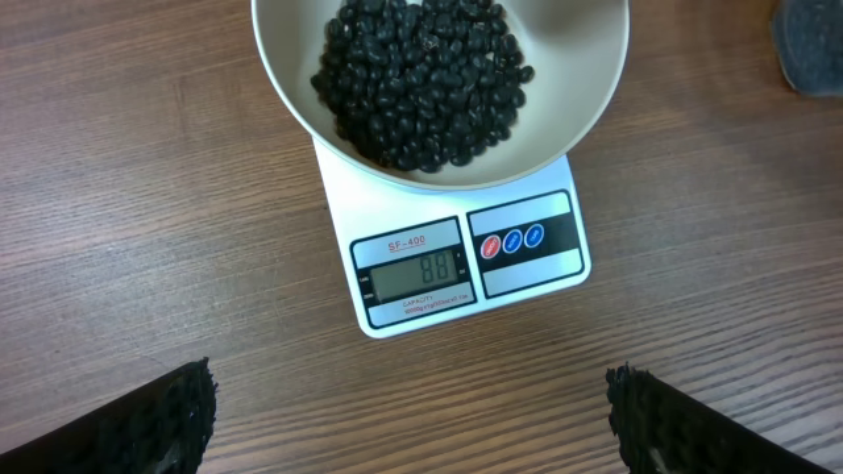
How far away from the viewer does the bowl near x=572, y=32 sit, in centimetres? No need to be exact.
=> Maybe 23 cm.
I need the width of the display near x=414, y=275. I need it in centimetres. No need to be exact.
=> Just about 2 cm.
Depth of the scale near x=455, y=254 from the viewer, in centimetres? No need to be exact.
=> Approximately 26 cm.
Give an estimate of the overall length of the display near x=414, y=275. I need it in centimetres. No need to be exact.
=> Looks like 5 cm.
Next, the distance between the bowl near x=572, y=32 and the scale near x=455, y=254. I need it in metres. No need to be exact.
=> It comes to 0.14 m.
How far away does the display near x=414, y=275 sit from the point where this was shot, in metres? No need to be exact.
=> Depth: 0.26 m.
